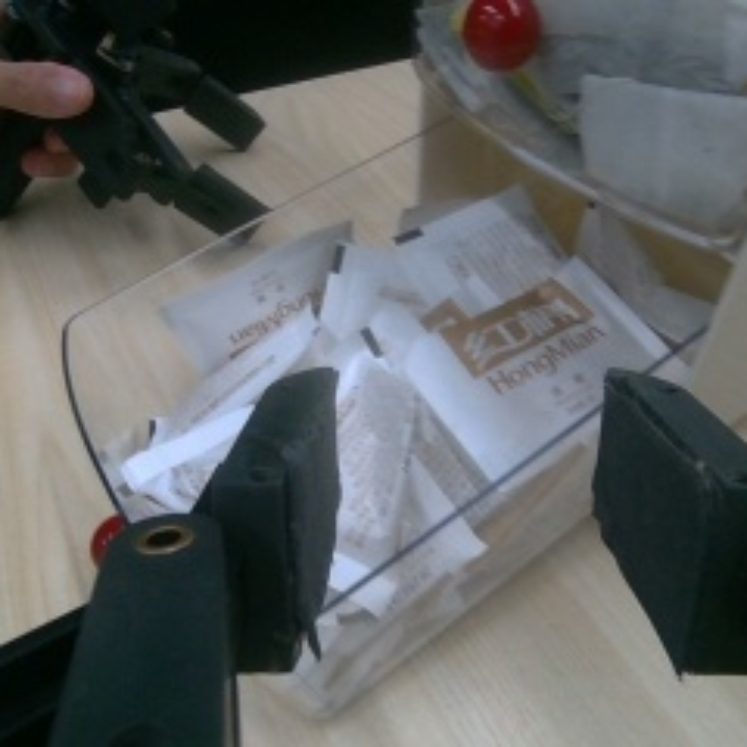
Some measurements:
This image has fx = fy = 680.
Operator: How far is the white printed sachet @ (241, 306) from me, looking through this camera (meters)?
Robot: The estimated depth of the white printed sachet @ (241, 306) from the camera is 0.219 m.
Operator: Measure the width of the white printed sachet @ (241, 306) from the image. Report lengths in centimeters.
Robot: The white printed sachet @ (241, 306) measures 2.3 cm across.
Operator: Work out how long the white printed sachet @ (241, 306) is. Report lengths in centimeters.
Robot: The length of the white printed sachet @ (241, 306) is about 5.4 cm.
